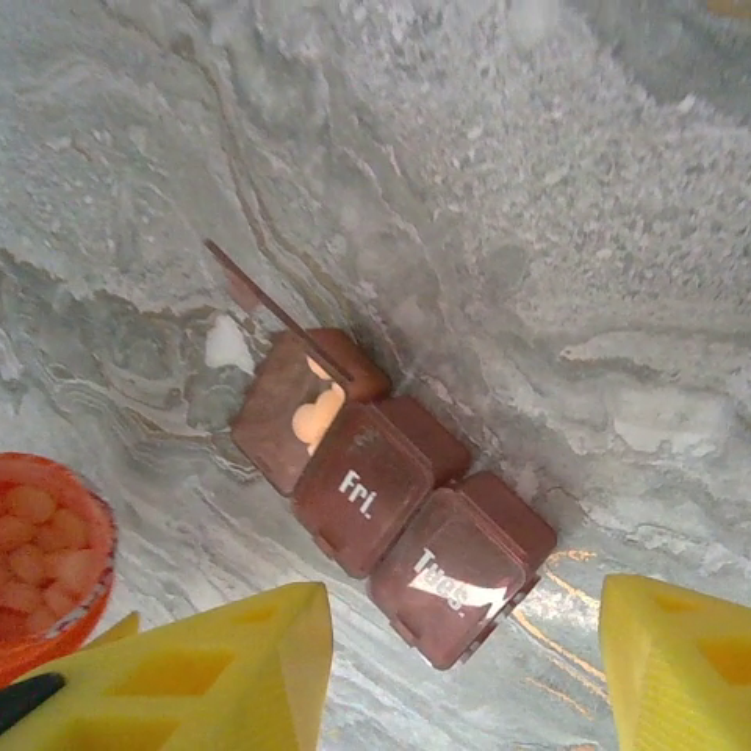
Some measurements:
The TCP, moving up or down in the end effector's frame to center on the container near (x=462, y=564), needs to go 0.023 m down.
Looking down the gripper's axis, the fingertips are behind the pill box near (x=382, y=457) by 0.051 m.
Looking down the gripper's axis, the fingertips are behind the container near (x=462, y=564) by 0.035 m.
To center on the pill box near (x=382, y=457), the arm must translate left.
